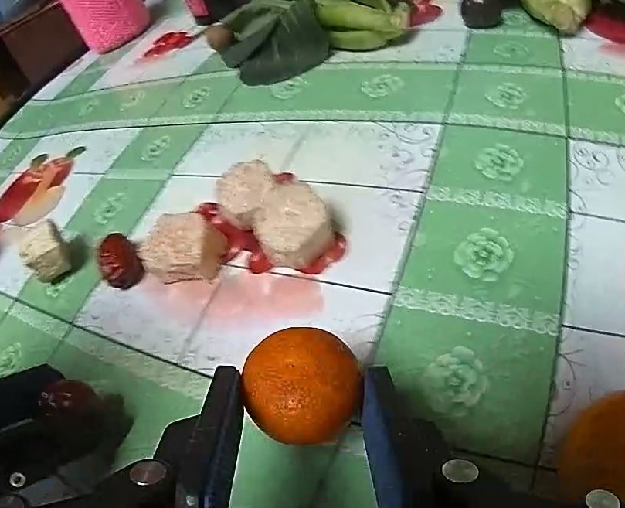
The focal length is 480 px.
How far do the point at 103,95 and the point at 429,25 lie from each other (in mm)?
268

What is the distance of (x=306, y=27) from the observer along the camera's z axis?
10.56 inches

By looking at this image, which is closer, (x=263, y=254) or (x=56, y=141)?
(x=263, y=254)

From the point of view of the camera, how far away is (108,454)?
5.90 inches

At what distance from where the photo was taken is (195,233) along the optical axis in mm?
185

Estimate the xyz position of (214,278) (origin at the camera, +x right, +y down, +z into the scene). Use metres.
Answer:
(-0.040, 0.010, 0.190)

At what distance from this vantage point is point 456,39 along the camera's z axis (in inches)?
10.43

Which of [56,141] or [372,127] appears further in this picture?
[56,141]

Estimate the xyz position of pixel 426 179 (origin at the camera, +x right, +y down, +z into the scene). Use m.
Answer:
(0.047, -0.031, 0.192)

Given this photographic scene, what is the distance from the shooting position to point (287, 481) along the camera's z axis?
0.428 feet

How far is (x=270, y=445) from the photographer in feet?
0.46

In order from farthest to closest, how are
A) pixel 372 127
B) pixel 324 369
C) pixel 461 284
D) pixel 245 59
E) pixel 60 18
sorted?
pixel 60 18, pixel 245 59, pixel 372 127, pixel 461 284, pixel 324 369

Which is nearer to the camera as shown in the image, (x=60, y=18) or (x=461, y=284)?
(x=461, y=284)

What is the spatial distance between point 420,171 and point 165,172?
5.47 inches

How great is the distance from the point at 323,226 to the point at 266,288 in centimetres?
3.2

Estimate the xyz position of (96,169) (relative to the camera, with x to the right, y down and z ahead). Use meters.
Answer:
(-0.138, -0.055, 0.281)

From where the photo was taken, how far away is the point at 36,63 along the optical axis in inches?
55.39

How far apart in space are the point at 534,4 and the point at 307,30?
0.14 metres

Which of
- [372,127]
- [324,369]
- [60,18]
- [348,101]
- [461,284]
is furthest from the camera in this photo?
[60,18]

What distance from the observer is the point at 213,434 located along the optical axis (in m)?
0.09

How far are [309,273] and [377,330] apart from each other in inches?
1.45

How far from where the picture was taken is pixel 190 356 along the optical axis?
16.9 centimetres

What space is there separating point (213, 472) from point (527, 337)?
0.10 metres
